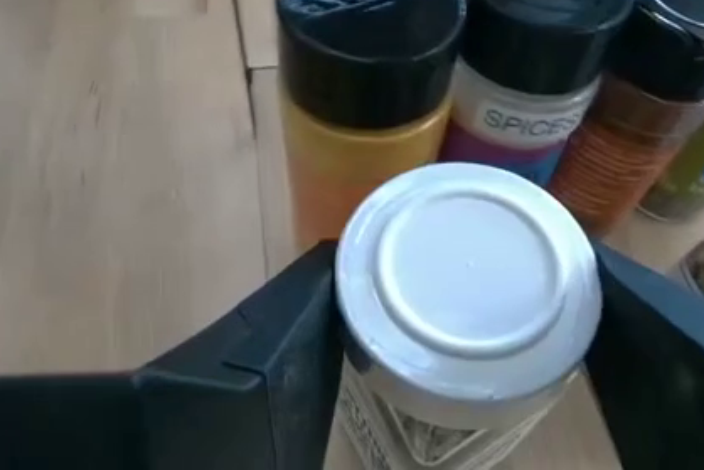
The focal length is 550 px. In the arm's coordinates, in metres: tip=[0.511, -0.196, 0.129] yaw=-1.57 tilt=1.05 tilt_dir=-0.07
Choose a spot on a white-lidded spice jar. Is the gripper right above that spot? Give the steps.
White-lidded spice jar: pixel (469, 287)
Going straight down, the gripper lands at: (462, 262)
Error right in the image ≈ -0.003 m
Error up in the image ≈ -0.014 m
Image right, in the arm's axes = (cos(yaw), sin(yaw)) = (cos(-1.57), sin(-1.57)) = (0.001, -1.000)
Image up, in the arm's axes = (-sin(yaw), cos(yaw)) = (1.000, 0.001)
Move = error right × image right + error up × image up = -0.003 × (0.001, -1.000) + (-0.014) × (1.000, 0.001) = (-0.014, 0.003) m
Target = tip + move = (0.511, -0.196) + (-0.014, 0.003) = (0.497, -0.193) m
Distance to move = √((-0.014)² + 0.003²) = 0.014 m
Lined up (within 0.02 m)? 0.014 < 0.02, so yes
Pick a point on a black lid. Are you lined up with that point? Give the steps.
Black lid: pixel (371, 9)
Going straight down, the gripper lands at: (462, 262)
Error right in the image ≈ -0.022 m
Error up in the image ≈ 0.052 m
Image right, in the arm's axes = (cos(yaw), sin(yaw)) = (cos(-1.57), sin(-1.57)) = (0.001, -1.000)
Image up, in the arm's axes = (-sin(yaw), cos(yaw)) = (1.000, 0.001)
Move = error right × image right + error up × image up = -0.022 × (0.001, -1.000) + 0.052 × (1.000, 0.001) = (0.052, 0.022) m
Target = tip + move = (0.511, -0.196) + (0.052, 0.022) = (0.563, -0.174) m
Distance to move = √(0.052² + 0.022²) = 0.056 m
Lined up (within 0.02 m)? 0.056 ≥ 0.02, so no
